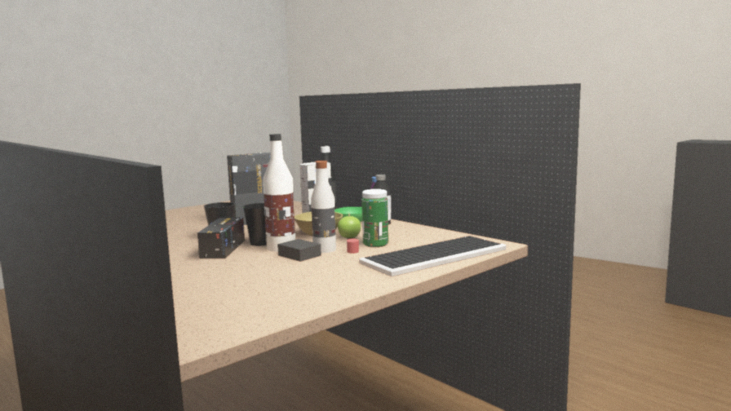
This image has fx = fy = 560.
The bottle at (278, 197) has a depth from the camera of 1.4 m.
Of the two, the box at (221, 238) and the spot at (510, 108), the one nearest the camera is the box at (221, 238).
Straight-line distance, the keyboard at (431, 255) to the bottle at (278, 197): 0.4 m.
The 3D distance between the spot at (510, 108) and the box at (221, 238) comes to 0.9 m.
